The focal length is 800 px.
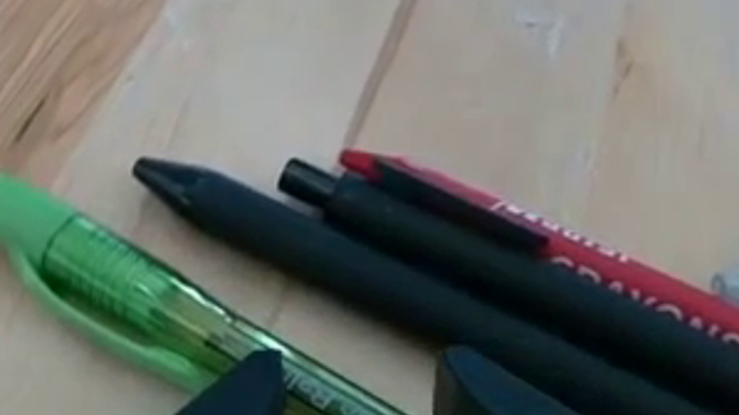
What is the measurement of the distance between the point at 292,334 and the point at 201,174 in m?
0.029

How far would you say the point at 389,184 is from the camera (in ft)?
0.417

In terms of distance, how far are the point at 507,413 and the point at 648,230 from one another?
0.061m

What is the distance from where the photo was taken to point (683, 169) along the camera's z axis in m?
0.141

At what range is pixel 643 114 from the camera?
0.146 meters

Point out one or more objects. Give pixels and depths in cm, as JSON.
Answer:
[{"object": "green pen", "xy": [142, 300], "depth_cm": 11.3}]

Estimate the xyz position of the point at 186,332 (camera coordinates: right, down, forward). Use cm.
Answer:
(-2.6, 1.8, 11.2)

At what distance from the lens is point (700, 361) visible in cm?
11.7

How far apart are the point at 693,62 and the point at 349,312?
0.081 m

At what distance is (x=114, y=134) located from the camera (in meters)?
0.133

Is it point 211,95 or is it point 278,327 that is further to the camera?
point 211,95

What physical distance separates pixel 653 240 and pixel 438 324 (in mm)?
41

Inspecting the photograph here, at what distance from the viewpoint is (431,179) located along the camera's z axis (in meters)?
0.127

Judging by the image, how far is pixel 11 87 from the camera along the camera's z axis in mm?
135

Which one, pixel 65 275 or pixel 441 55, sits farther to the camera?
pixel 441 55

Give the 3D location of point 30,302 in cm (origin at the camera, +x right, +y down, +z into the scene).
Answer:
(-5.1, 1.4, 11.6)

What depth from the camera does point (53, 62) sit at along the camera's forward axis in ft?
0.455
